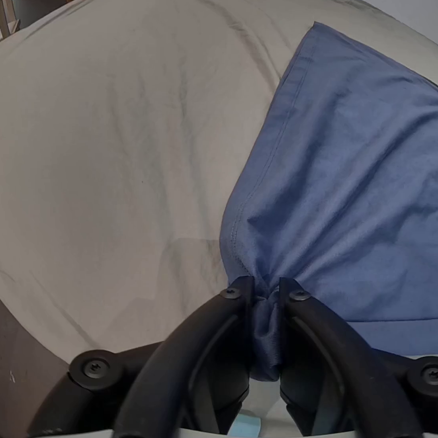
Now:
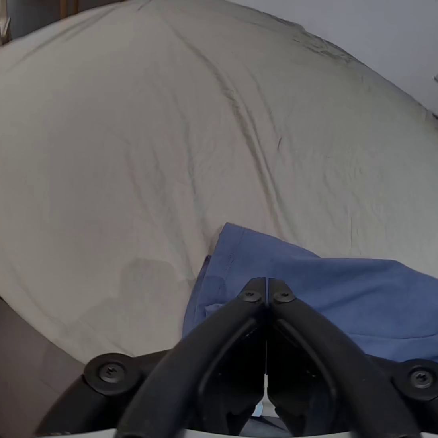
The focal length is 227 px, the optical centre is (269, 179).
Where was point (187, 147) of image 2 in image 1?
[181, 70]
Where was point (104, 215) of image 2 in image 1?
[72, 144]
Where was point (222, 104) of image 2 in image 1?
[229, 33]
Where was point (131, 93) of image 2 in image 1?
[126, 36]
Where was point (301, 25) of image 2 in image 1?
out of view
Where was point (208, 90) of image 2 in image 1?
[212, 25]
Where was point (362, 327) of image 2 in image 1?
[424, 298]
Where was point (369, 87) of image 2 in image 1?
[401, 34]
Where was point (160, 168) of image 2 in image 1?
[145, 90]
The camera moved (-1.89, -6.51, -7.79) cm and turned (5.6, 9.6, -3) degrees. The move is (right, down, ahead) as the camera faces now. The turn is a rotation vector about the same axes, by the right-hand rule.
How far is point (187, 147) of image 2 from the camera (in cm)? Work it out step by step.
Same point in image 1: (181, 70)
Lens distortion: too large to triangulate
Depth by eye ≈ 29.5 cm
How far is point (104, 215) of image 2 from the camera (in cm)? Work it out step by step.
Same point in image 1: (72, 144)
Lens distortion: too large to triangulate
Depth by eye ≈ 19.7 cm
